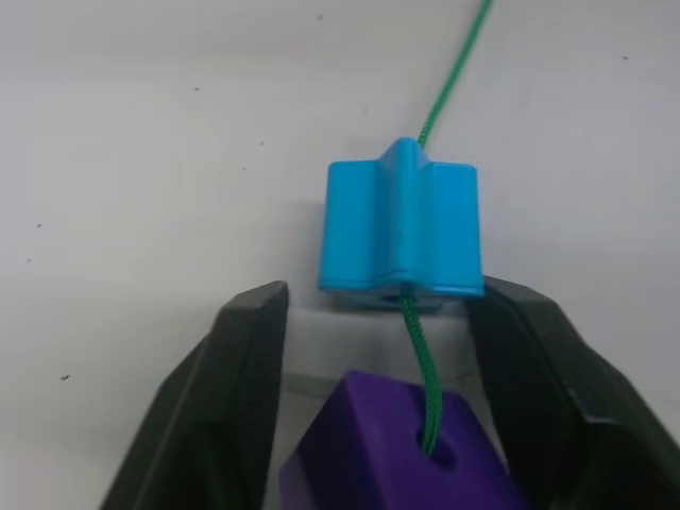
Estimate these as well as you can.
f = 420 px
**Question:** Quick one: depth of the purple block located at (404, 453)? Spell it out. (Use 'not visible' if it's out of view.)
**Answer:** seven centimetres

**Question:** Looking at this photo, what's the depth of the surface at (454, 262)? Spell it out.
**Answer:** eight centimetres

